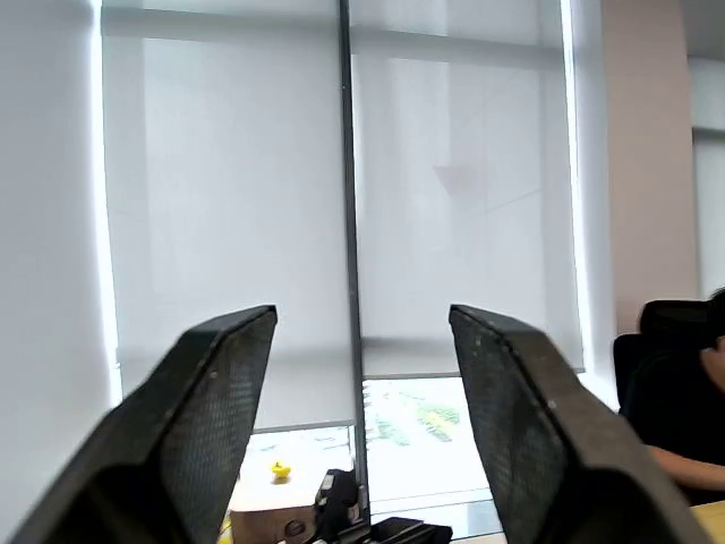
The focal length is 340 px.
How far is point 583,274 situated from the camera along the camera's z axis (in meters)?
1.595

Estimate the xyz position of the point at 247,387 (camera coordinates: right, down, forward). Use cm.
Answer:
(-2.7, 2.2, 8.0)

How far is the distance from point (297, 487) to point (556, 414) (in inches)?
57.82

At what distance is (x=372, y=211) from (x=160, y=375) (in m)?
1.523

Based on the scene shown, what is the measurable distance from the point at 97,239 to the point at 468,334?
5.325ft

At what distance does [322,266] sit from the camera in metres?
1.471

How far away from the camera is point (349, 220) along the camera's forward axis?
1.498 meters

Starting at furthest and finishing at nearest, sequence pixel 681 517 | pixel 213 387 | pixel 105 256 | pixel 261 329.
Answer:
pixel 105 256, pixel 261 329, pixel 213 387, pixel 681 517

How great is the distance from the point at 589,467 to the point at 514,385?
1.7 cm

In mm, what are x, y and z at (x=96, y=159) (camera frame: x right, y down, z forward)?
(-1013, -509, 1318)

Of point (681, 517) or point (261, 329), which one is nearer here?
point (681, 517)

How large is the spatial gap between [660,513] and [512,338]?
0.033 meters

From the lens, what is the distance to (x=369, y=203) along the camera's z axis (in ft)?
5.030

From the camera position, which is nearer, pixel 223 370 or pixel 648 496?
pixel 648 496

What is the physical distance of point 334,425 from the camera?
148.6cm

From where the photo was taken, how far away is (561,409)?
5.8 cm

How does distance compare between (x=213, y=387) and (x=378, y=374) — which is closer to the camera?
(x=213, y=387)

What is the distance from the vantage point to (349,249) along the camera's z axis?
149.7cm

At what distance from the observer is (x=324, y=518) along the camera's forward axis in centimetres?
27.9

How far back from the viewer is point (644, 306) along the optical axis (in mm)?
1457

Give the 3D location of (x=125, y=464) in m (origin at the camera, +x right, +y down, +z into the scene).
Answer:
(-0.034, 0.025, 0.050)

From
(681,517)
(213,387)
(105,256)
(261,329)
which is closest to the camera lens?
(681,517)

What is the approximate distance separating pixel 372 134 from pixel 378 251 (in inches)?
20.38
